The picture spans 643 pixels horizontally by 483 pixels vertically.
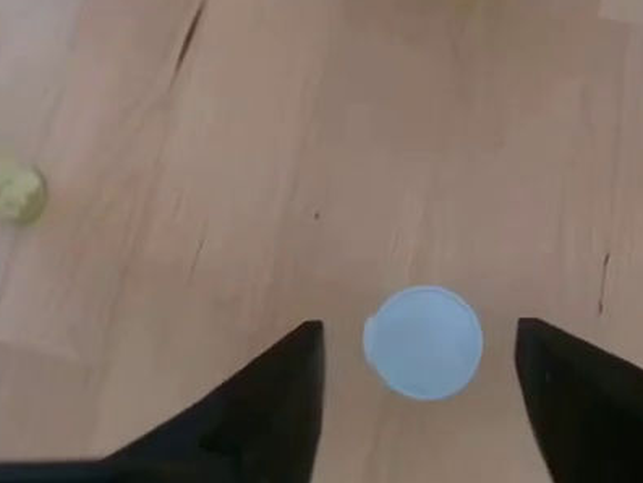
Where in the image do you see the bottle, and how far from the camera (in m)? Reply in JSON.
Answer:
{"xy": [421, 341], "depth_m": 0.115}

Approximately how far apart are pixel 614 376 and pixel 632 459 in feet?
0.051

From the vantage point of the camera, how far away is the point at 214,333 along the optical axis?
0.184 m

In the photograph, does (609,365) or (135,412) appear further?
(135,412)

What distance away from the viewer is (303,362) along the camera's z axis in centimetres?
8.9

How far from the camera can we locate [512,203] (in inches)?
6.84

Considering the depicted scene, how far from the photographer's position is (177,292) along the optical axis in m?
0.187

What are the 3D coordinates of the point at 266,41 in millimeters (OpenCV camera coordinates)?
(-19, -72, 194)

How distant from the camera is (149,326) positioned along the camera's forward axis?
18.7 cm

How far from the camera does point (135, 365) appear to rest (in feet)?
0.611

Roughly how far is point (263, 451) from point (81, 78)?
17.5 cm

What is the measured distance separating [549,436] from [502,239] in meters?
0.098

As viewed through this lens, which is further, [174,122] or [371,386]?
[174,122]

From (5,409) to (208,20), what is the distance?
0.505ft

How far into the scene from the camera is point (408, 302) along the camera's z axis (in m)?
0.116

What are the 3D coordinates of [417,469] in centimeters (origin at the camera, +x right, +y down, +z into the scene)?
(3.2, 7.6, 16.8)

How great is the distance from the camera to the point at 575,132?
0.569ft

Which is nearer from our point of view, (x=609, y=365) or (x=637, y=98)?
(x=609, y=365)
